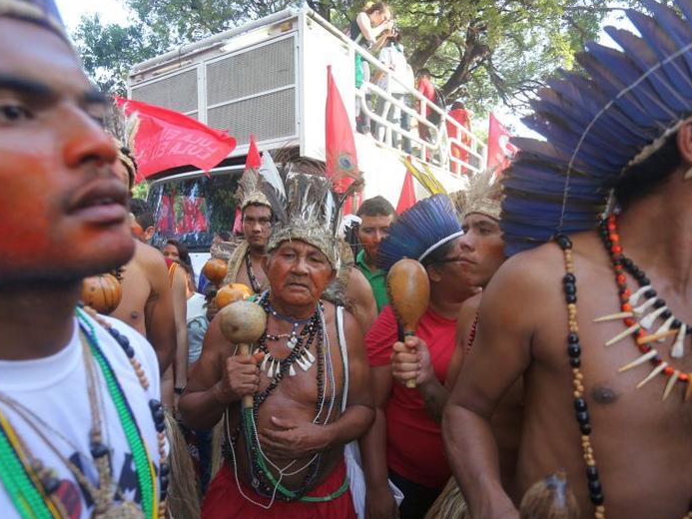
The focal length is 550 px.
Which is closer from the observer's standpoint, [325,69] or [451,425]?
[451,425]

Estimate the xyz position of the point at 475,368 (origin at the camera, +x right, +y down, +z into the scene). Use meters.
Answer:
(0.41, 0.35, 1.73)

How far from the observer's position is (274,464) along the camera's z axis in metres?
2.42

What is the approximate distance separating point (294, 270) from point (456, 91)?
16144 millimetres

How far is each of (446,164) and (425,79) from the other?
2013 mm

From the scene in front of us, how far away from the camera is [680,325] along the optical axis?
159cm

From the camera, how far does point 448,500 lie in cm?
255

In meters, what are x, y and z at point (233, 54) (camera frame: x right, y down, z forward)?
(-2.04, -3.72, 10.15)

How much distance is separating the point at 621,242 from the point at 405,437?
166 centimetres

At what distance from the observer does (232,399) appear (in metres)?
2.36

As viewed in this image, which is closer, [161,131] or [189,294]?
[189,294]

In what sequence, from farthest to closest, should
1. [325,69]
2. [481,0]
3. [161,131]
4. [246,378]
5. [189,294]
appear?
[481,0] > [325,69] > [161,131] > [189,294] > [246,378]

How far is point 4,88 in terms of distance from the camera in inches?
31.3

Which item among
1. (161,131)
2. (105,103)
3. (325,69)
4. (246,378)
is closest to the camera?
(105,103)

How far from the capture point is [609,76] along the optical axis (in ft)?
5.54

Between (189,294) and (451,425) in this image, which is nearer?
(451,425)

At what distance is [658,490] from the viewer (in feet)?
5.02

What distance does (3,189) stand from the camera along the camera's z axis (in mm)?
776

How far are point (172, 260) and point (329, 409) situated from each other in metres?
3.12

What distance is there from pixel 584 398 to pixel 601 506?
31 cm

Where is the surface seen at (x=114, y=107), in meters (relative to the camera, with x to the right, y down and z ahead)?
(-1.27, -0.83, 3.07)

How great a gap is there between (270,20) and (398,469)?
27.3 feet

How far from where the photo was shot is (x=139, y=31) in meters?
20.0
